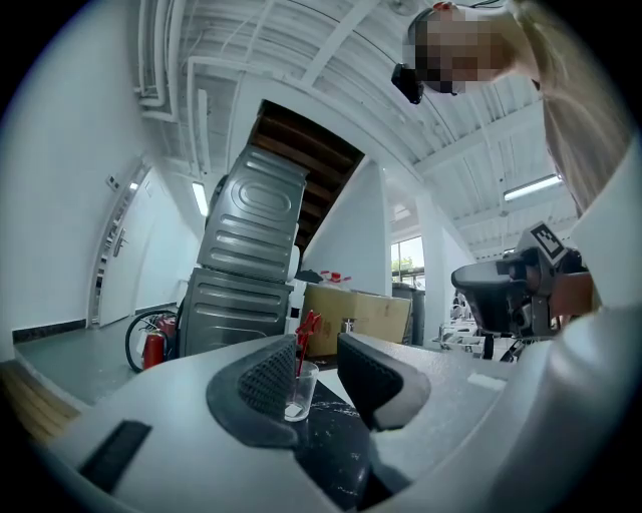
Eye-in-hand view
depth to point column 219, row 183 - 75.0 cm
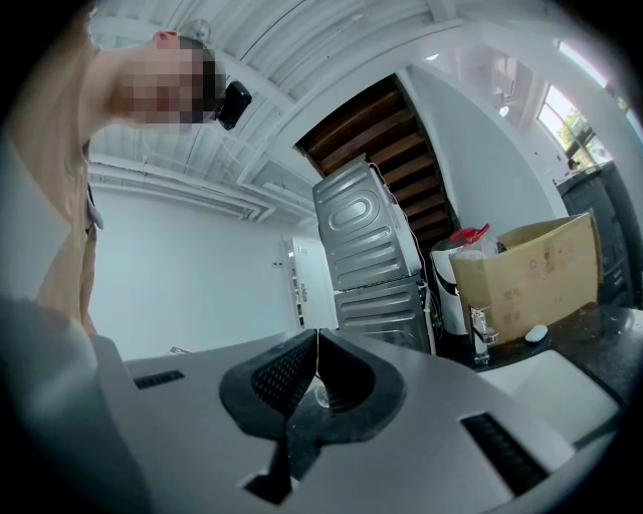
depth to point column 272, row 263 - 246.4 cm
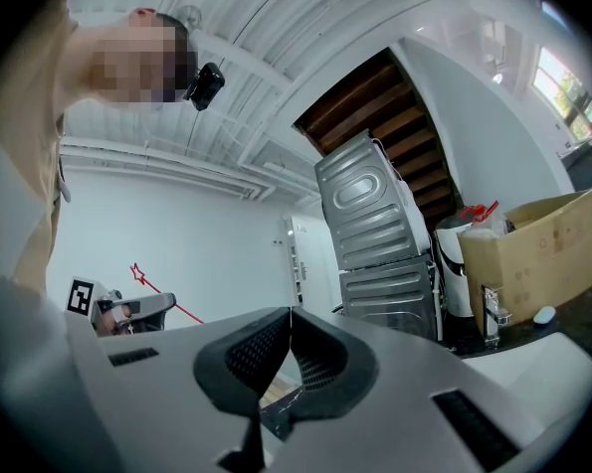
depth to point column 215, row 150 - 172.3 cm
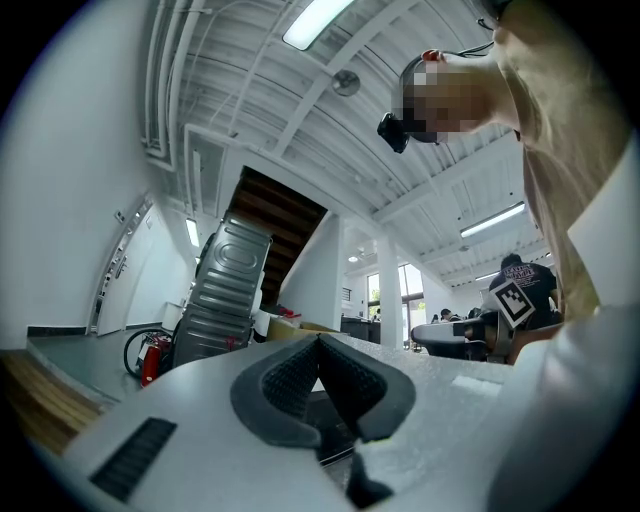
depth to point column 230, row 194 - 187.7 cm
